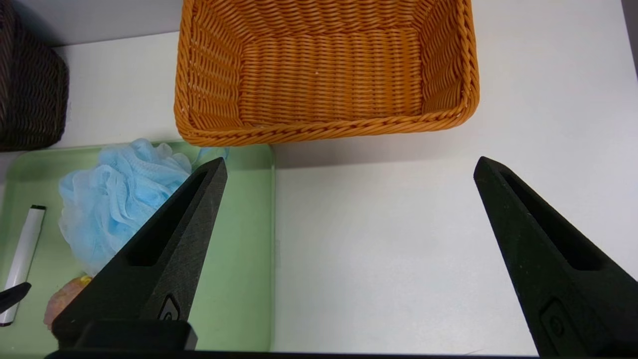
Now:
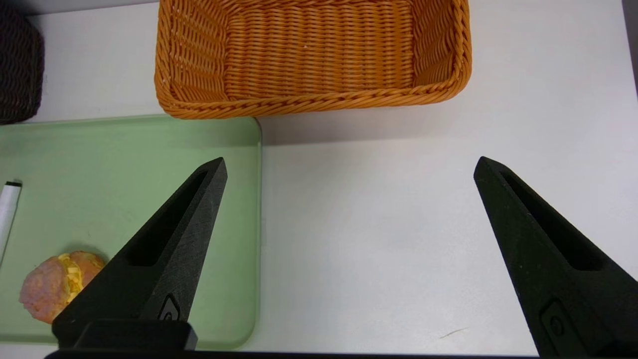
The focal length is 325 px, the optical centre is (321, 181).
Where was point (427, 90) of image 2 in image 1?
[437, 118]
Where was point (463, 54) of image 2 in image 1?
[471, 82]
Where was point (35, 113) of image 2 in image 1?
[59, 139]
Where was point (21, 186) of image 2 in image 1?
[45, 209]
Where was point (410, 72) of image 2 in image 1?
[419, 96]
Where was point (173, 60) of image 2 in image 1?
[191, 89]
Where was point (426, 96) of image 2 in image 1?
[436, 123]
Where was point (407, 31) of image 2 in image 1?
[416, 56]
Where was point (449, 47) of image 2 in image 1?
[457, 75]
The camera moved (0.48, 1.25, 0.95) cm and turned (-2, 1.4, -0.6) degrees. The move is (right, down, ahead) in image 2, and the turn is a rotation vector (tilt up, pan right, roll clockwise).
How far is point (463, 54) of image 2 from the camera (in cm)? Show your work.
Same point in image 1: (471, 82)
Lens distortion: small
Without the rotation = (471, 82) rotated by (2, -1.4, 0.6) degrees = (464, 72)
Parallax in y = 72 - 54 = 18 px
Pixels from centre = 72 - 181 = -109 px
Depth = (focal length × move down - pixels from centre × move ahead) / parallax = (325 × 1.25 - (-109) × 0.95) / 18 = (406.25 - (-103.55)) / 18 = 509.8 / 18 = 28.3 cm
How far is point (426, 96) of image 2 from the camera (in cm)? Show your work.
Same point in image 1: (436, 123)
Lens distortion: small
Without the rotation = (436, 123) rotated by (2, -1.4, 0.6) degrees = (429, 113)
Parallax in y = 113 - 96 = 17 px
Pixels from centre = 113 - 181 = -68 px
Depth = (focal length × move down - pixels from centre × move ahead) / parallax = (325 × 1.25 - (-68) × 0.95) / 17 = (406.25 - (-64.6)) / 17 = 470.85 / 17 = 27.7 cm
